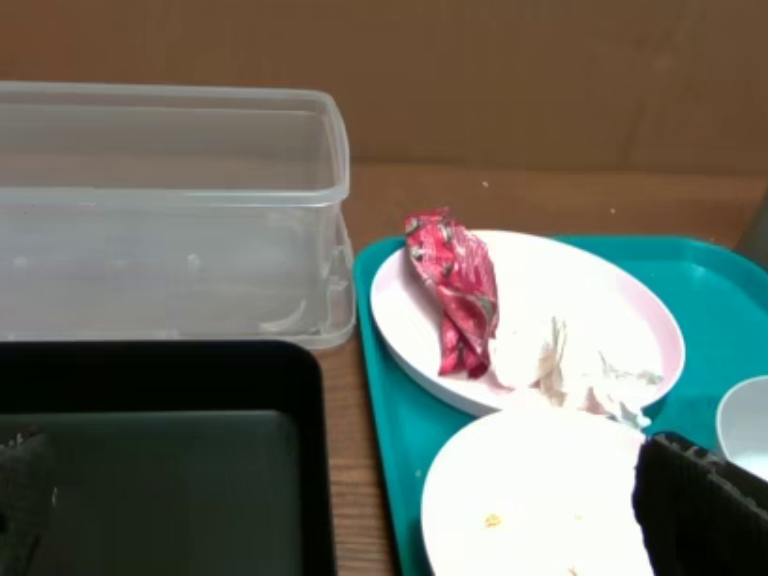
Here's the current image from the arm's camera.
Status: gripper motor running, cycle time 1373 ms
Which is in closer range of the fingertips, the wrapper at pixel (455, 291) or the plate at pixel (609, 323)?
That's the wrapper.
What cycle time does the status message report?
1373 ms
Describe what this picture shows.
A wooden table holds a clear plastic container, a black bin and a teal tray with white dishes, a crumpled red wrapper and some crumpled white material.
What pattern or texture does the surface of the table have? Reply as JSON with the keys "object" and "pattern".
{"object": "table", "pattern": "wood grain"}
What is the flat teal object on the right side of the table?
A serving tray
